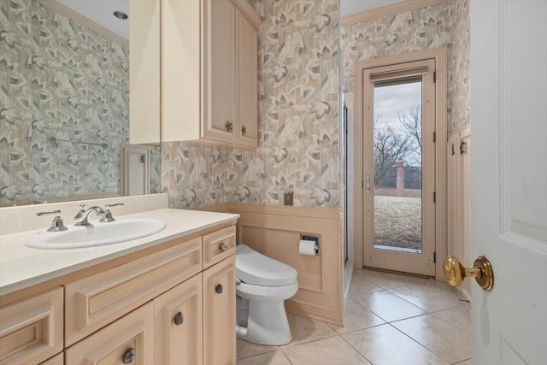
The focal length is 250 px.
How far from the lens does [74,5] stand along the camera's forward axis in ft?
3.85

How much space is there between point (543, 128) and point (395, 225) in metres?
2.73

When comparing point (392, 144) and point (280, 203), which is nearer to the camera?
point (280, 203)

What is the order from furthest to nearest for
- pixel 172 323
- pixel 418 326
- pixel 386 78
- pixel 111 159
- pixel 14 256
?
1. pixel 386 78
2. pixel 418 326
3. pixel 111 159
4. pixel 172 323
5. pixel 14 256

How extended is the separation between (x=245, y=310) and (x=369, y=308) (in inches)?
41.8

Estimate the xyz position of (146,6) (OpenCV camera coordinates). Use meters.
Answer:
(-0.76, -1.05, 1.50)

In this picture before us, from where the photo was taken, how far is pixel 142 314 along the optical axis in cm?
81

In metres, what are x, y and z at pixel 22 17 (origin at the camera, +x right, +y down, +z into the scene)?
(-1.01, -0.66, 1.01)

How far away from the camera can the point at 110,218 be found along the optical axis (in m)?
1.14

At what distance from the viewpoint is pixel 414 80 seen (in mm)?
2762

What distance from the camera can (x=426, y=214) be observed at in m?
2.68

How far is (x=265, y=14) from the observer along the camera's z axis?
2.10 meters

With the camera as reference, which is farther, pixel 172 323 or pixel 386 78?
pixel 386 78

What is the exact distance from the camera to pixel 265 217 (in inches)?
83.5

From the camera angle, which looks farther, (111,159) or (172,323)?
(111,159)

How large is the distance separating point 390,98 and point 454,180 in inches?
44.0

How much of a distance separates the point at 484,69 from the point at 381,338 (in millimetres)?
1779

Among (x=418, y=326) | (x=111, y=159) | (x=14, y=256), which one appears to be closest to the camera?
(x=14, y=256)

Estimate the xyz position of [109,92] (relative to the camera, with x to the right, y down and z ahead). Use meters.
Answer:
(-0.87, -0.48, 1.33)

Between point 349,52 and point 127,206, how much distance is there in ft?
9.30

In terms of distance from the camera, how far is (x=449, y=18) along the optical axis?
2.52 meters

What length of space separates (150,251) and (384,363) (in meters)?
1.50

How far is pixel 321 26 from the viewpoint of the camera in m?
1.91
